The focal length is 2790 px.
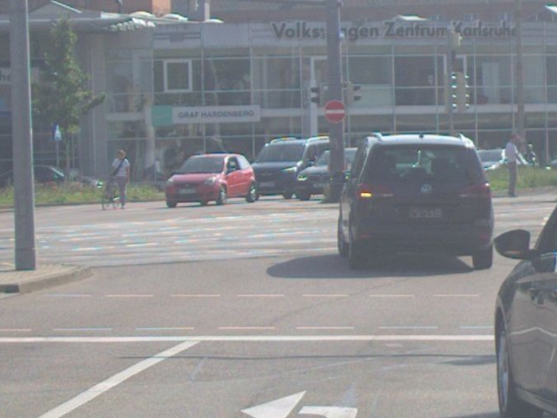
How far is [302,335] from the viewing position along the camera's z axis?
74.9 ft

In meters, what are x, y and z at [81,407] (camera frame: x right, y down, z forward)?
(-1.14, 1.14, 16.29)

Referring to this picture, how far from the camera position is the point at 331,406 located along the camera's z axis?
16.5 meters

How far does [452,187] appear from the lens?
34.8m

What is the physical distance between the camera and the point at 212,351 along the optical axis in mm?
20913

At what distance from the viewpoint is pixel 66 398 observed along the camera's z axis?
55.8 feet

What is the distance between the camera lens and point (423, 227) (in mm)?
34948

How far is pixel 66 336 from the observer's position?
894 inches

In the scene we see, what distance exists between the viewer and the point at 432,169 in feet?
115

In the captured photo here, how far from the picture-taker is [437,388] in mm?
17775

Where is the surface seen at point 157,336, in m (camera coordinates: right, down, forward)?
(-0.99, 1.03, 22.79)

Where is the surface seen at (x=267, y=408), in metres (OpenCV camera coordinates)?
(-0.07, 1.15, 16.24)
